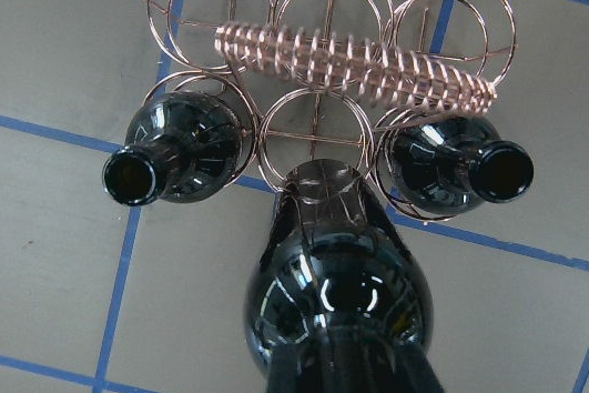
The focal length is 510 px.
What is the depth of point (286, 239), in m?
0.197
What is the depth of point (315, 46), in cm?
15.7
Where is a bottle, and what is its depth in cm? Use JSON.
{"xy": [179, 157], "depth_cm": 26.8}
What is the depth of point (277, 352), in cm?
14.5
